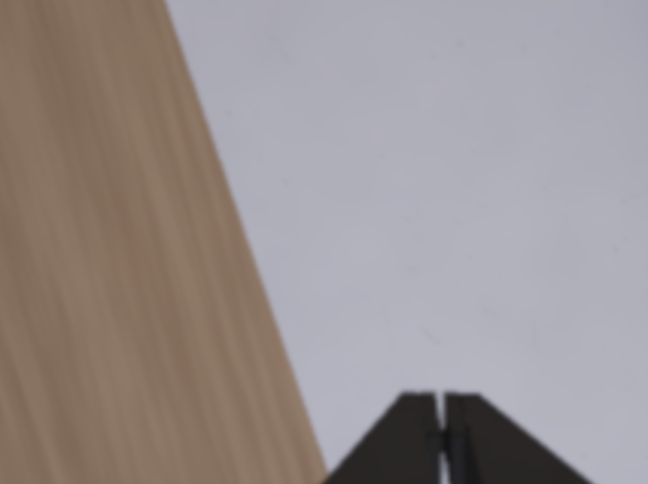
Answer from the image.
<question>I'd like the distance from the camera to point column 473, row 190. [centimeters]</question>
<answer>44.3 cm</answer>
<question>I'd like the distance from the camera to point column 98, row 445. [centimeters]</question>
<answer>47.7 cm</answer>
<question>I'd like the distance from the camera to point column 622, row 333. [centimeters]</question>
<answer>45.6 cm</answer>
